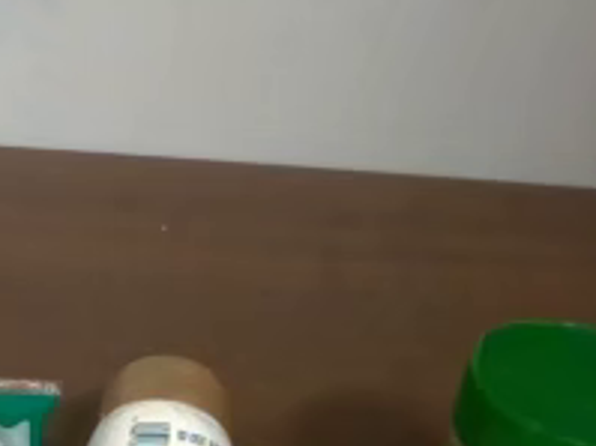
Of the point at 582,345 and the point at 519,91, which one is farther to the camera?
the point at 519,91

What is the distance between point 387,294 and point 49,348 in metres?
0.178

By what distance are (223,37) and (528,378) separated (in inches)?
14.10

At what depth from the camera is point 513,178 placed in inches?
26.25

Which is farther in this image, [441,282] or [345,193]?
[345,193]

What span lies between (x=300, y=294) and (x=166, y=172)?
15.5 centimetres

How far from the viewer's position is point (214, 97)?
2.034ft

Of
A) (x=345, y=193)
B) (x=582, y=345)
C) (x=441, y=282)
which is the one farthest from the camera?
(x=345, y=193)

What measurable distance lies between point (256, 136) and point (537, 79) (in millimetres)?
169

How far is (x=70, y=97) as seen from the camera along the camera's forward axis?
2.003 ft

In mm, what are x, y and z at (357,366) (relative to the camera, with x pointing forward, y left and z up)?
(449, -24, -64)

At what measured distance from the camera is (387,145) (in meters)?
0.647

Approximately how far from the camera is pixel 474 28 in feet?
2.028

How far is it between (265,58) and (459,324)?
0.699 feet

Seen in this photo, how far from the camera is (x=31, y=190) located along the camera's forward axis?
1.852 feet

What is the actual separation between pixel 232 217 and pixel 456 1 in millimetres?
184

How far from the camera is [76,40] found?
59.4cm

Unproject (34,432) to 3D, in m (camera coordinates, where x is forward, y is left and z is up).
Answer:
(0.355, 0.099, -0.079)

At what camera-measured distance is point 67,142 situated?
0.623 meters

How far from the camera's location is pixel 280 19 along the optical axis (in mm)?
603

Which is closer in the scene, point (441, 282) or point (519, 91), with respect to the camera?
point (441, 282)

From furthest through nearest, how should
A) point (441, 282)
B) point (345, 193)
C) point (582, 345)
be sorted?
point (345, 193)
point (441, 282)
point (582, 345)

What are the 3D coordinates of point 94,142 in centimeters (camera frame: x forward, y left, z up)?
(62.5, 13.2, 5.3)
